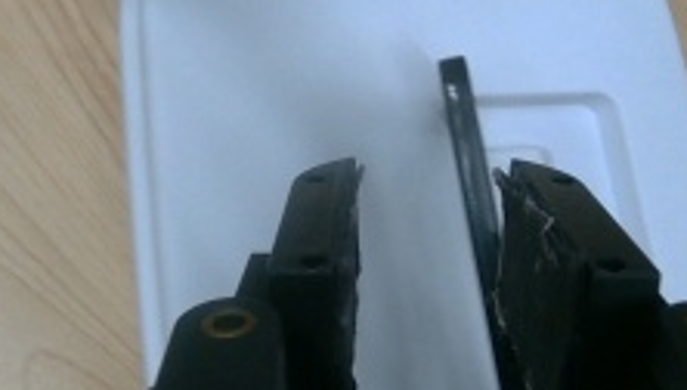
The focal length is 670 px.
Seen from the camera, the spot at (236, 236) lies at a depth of 0.17 m.
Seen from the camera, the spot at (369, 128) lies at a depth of 0.18 m.
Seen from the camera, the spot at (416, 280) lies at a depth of 0.18 m.
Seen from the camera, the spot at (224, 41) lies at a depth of 0.18 m.
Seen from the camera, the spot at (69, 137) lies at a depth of 0.19 m.
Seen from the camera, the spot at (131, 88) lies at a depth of 0.18 m.
